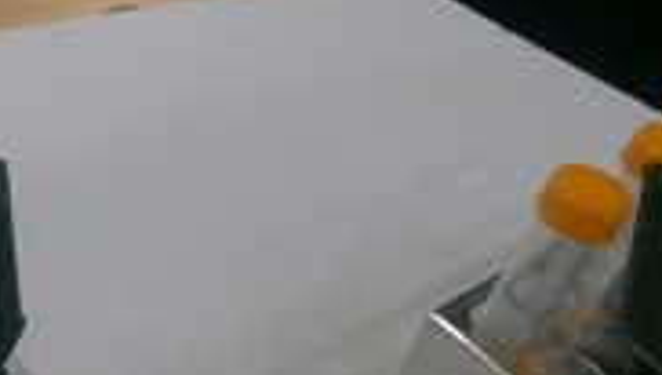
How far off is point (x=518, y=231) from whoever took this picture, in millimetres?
415
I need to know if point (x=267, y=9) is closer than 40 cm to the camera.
No.
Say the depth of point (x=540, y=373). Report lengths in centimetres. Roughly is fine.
23
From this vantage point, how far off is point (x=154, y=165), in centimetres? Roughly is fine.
38
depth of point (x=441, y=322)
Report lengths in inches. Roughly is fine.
9
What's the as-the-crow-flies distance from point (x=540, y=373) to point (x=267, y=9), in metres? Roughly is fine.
0.40
